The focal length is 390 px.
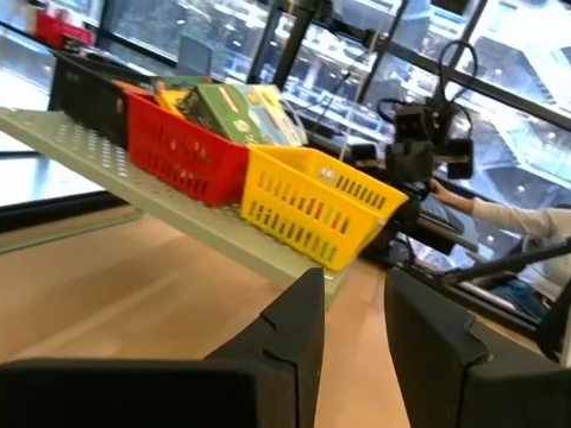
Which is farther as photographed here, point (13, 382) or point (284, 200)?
point (284, 200)

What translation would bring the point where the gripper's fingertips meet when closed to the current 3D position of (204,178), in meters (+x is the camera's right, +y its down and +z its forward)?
(-0.079, -0.047, 0.189)

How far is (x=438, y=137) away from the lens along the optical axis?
22.58 inches

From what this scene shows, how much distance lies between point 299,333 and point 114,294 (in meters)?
0.353

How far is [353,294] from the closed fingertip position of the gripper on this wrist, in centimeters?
46.2

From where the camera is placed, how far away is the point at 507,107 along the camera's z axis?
1.642m

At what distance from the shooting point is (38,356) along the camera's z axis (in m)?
0.285

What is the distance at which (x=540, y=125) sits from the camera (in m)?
1.612

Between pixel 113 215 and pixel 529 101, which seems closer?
pixel 113 215

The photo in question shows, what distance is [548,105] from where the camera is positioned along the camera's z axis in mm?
1627

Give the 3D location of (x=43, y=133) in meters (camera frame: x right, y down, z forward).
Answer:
(-0.186, -0.062, 0.310)

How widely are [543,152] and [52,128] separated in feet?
6.144

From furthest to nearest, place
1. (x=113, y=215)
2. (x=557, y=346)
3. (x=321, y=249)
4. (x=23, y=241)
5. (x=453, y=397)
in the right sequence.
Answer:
(x=557, y=346), (x=113, y=215), (x=23, y=241), (x=321, y=249), (x=453, y=397)

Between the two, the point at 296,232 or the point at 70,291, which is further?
the point at 70,291

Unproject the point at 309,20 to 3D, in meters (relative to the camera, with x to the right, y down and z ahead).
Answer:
(0.071, -0.550, 1.094)

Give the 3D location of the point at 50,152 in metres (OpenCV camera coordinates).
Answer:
(-0.175, -0.046, 0.301)

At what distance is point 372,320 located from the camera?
0.497 meters

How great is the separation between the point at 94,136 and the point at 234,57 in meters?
2.674

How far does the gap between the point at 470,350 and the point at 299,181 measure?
0.705 ft

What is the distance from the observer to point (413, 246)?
798 mm

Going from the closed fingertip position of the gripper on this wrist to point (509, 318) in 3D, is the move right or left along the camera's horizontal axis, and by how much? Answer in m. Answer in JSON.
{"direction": "right", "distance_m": 0.420}

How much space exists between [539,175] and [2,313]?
6.316 feet

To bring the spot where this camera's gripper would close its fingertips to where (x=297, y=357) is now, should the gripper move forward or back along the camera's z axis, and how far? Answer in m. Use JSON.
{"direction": "back", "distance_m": 0.049}

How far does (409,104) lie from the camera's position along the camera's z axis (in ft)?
1.960

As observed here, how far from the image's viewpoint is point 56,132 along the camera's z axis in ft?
1.063

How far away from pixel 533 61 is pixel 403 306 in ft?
6.571

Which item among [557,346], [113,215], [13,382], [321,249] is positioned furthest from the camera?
[557,346]
